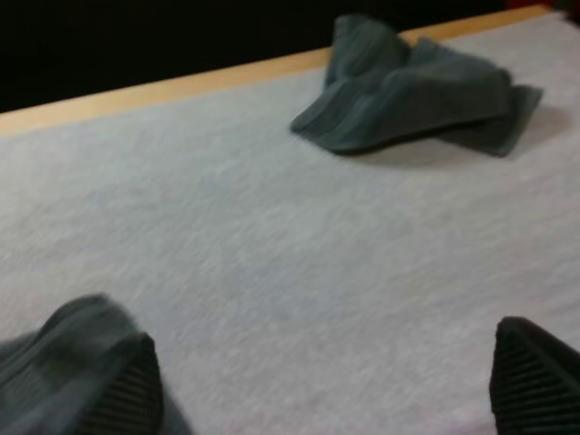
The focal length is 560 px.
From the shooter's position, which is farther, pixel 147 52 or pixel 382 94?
pixel 147 52

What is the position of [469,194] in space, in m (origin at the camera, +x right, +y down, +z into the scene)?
(0.173, -0.023, 0.540)

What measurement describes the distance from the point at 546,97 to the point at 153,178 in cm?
46.9

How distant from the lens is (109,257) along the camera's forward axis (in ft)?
1.615

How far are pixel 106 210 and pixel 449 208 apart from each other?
325 millimetres

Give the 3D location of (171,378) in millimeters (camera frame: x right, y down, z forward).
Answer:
(-84, 114, 399)

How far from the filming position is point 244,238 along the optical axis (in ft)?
1.657

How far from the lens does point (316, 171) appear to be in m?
0.576

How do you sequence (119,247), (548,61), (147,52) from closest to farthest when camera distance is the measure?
(119,247)
(548,61)
(147,52)

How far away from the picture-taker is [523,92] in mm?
634

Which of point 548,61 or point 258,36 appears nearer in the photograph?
point 548,61

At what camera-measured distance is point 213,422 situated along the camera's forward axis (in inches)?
14.68

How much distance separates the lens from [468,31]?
32.58 inches

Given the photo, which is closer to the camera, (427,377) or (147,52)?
(427,377)

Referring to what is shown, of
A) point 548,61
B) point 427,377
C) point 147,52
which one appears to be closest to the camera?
point 427,377

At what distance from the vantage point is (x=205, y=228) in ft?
1.695

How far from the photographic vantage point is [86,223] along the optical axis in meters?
0.526

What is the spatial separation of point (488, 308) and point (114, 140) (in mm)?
430

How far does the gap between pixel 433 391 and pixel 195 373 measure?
0.168 metres

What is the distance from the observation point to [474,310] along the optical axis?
43.4 cm

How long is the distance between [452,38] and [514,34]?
90 millimetres

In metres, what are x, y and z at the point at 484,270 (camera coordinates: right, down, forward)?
(0.162, 0.044, 0.465)

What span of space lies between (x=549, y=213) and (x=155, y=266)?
35.9cm
